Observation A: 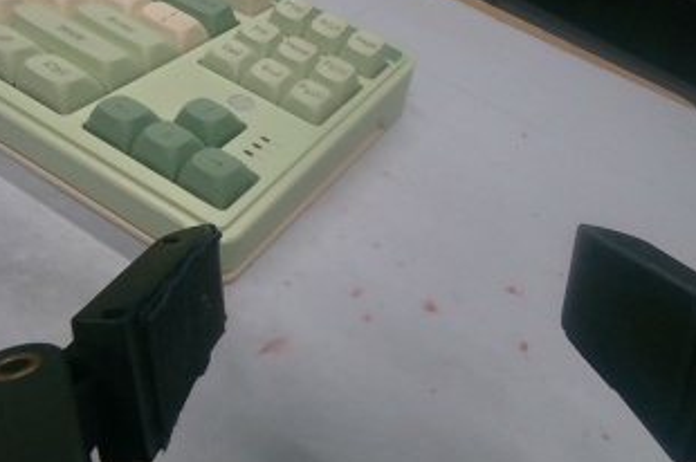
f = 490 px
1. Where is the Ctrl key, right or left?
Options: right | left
left
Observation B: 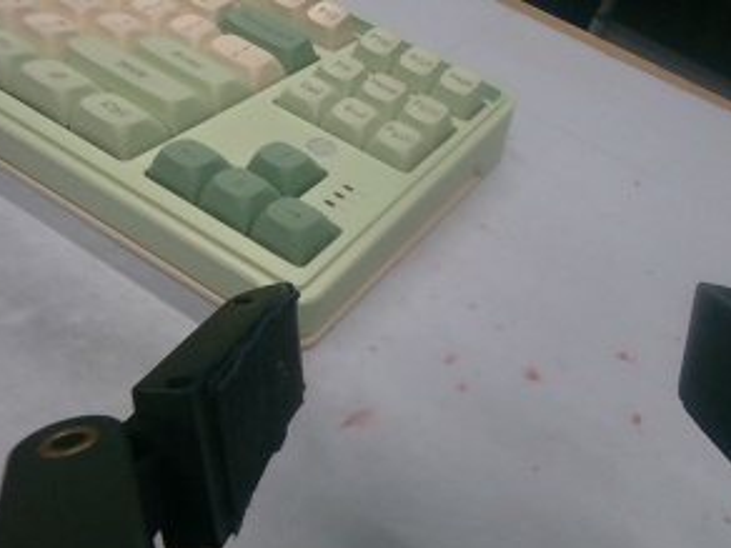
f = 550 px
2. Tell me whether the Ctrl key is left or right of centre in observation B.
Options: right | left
left
